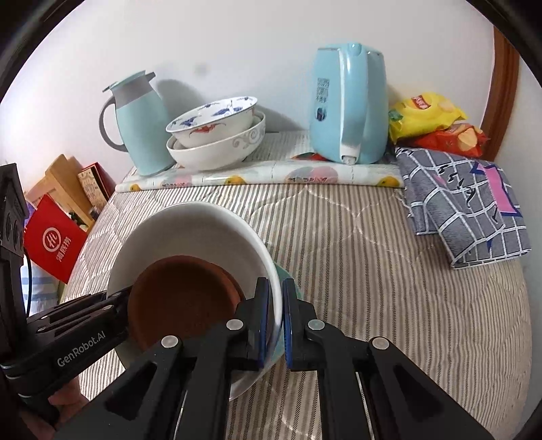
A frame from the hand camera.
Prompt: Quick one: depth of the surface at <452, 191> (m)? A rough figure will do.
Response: 0.22 metres

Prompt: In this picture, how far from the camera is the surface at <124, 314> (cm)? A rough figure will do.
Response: 9 centimetres

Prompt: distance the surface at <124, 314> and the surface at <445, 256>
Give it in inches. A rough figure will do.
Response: 14 inches

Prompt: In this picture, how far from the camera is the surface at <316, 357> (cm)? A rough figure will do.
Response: 7 centimetres

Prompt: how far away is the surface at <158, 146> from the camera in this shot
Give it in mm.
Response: 374 millimetres

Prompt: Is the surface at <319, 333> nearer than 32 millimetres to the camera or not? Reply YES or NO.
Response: NO

